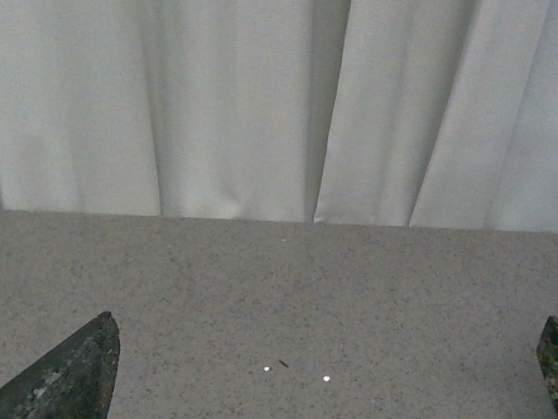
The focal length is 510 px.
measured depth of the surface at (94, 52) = 0.553 m
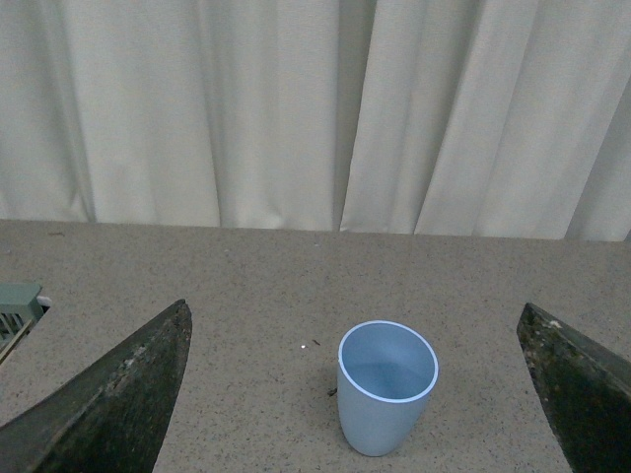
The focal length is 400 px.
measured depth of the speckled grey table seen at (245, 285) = 0.534 m
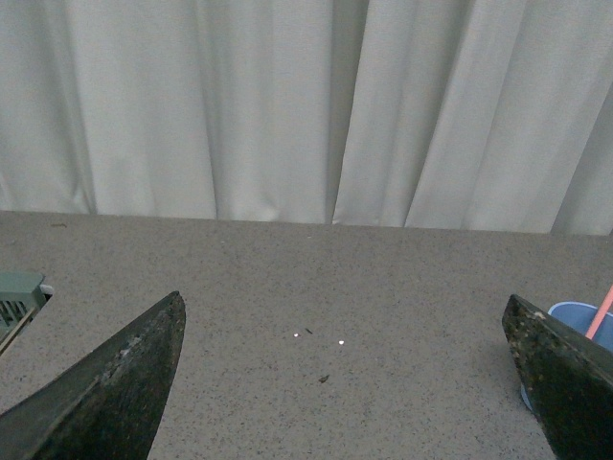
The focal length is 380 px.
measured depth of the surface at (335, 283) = 0.535 m
